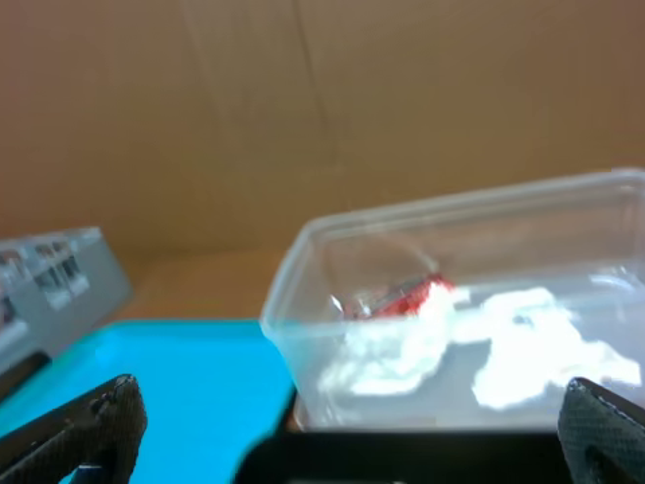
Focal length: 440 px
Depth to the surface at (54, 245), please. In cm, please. 67.5 cm or so.
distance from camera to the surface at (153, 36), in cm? Around 59.7 cm.
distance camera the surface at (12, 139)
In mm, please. 737 mm.
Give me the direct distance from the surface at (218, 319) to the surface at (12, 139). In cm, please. approx 50.0 cm
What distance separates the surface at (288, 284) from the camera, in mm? It's about 357 mm away.
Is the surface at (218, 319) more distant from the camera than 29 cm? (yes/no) yes
